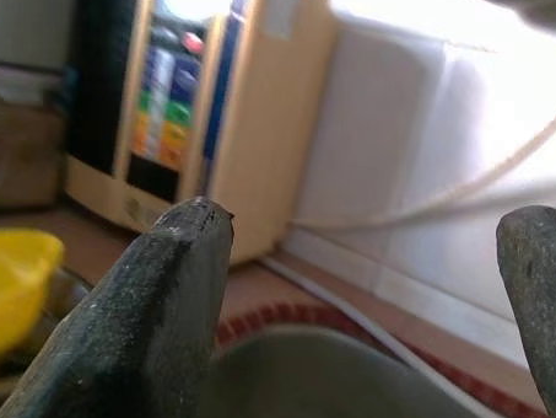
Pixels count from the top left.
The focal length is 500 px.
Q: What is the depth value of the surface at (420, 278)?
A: It's roughly 50.2 cm from the lens.
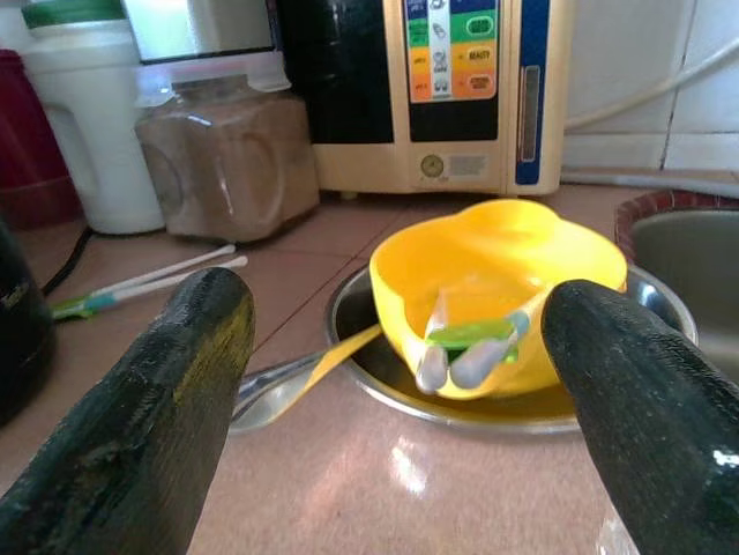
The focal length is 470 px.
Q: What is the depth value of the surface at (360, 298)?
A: It's roughly 24.6 cm from the lens.
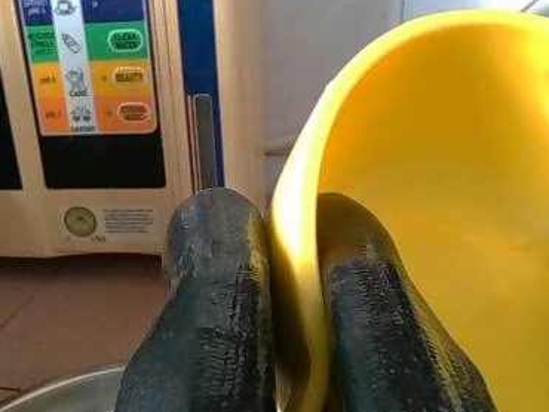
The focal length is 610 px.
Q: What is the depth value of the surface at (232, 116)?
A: It's roughly 32.4 cm from the lens.
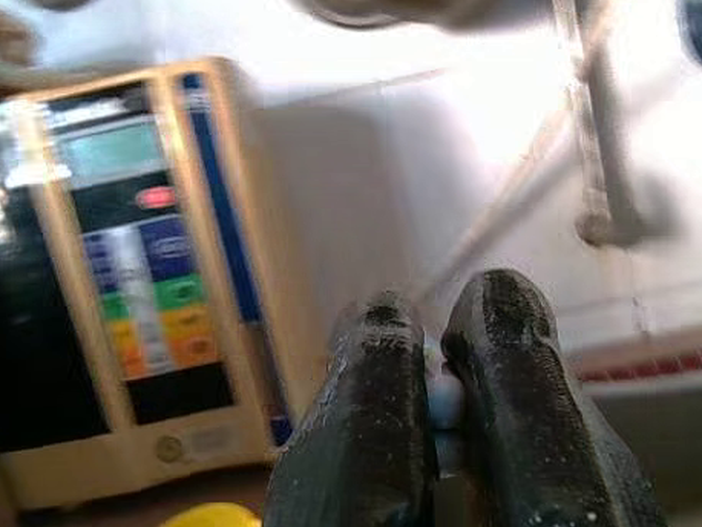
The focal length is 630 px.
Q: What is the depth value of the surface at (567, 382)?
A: It's roughly 6.8 cm from the lens.
